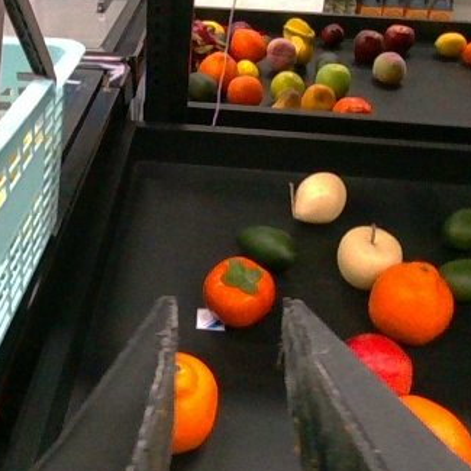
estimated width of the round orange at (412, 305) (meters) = 0.094
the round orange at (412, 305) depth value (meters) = 0.664
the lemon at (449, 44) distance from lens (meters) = 1.624
